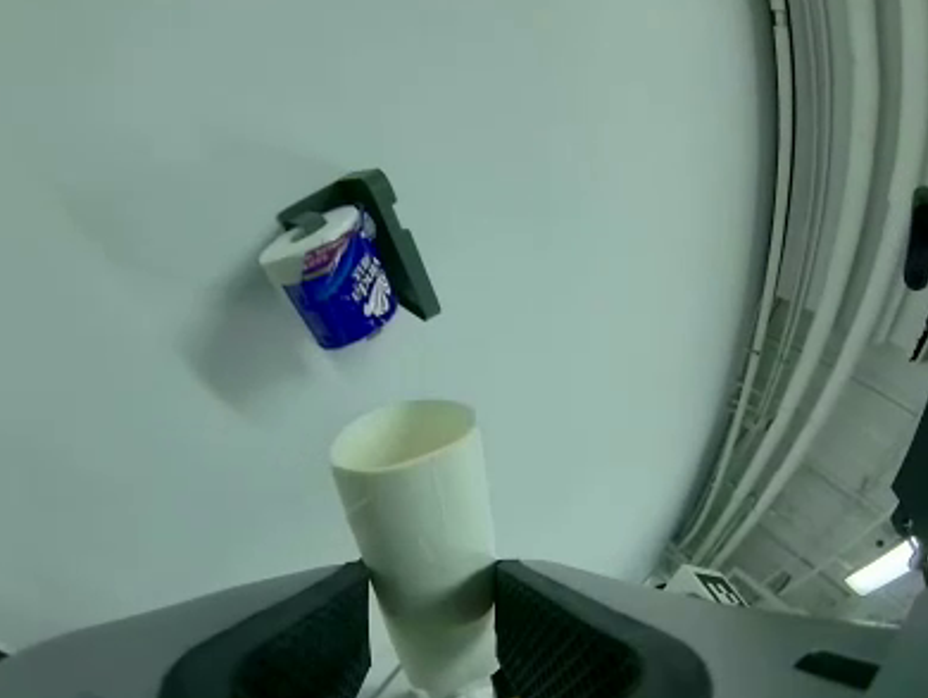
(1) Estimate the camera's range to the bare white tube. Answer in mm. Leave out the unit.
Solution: 82
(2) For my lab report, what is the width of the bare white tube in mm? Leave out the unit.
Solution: 36
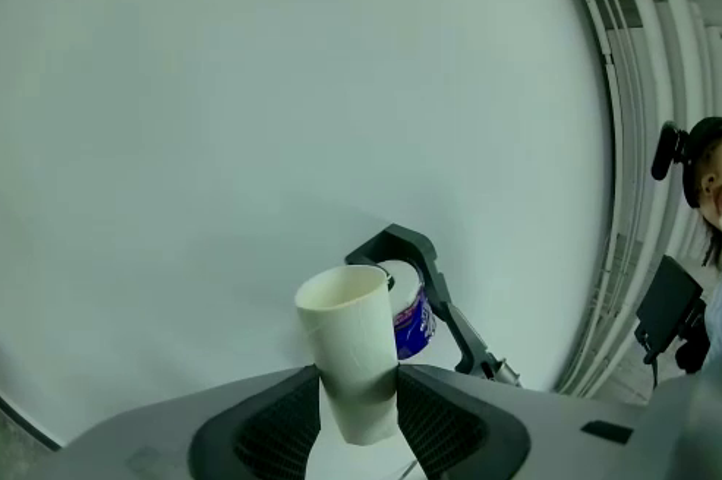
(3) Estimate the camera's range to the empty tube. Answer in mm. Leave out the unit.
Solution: 97
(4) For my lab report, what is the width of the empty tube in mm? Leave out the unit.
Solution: 41
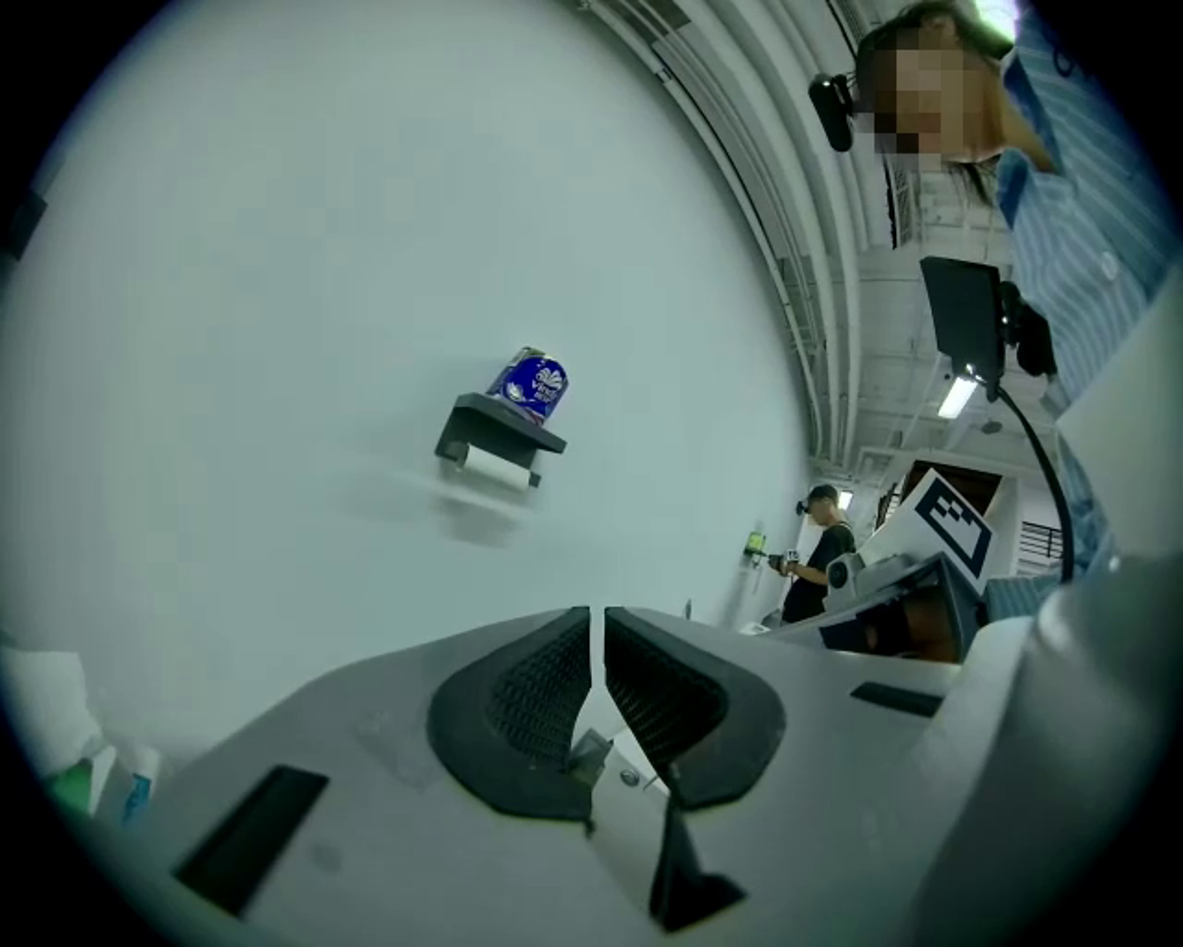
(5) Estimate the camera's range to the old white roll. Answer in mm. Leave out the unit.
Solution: 372
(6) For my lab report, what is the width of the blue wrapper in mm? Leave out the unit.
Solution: 90
